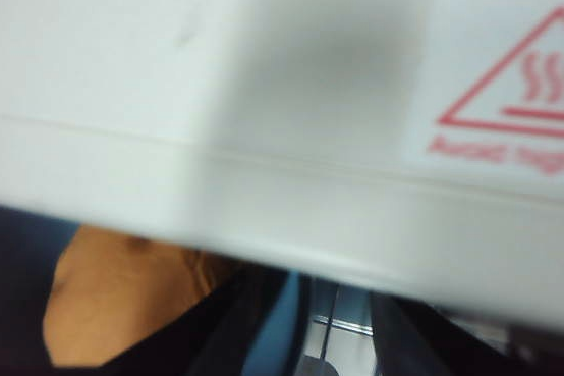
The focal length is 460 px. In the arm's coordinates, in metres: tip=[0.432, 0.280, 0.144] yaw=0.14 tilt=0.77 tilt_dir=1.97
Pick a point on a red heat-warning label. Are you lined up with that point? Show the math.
Red heat-warning label: at (532, 87)
Going straight down, the gripper lands at: (311, 280)
Gap right in the image ≈ 0.045 m
Gap up in the image ≈ 0.008 m
Image right, in the arm's axes = (cos(yaw), sin(yaw)) = (cos(0.14), sin(0.14)) = (0.990, 0.140)
Image up, in the arm's axes = (-sin(yaw), cos(yaw)) = (-0.140, 0.990)
Move = gap right * image right + gap up * image up = 0.045 * (0.990, 0.140) + 0.008 * (-0.140, 0.990) = (0.043, 0.014) m
Goal = tip + move = (0.432, 0.280) + (0.043, 0.014) = (0.475, 0.294) m
Distance to move = sqrt(0.043^2 + 0.014^2) = 0.045 m
Lined up (within 0.02 m)? 0.045 >= 0.02, so no
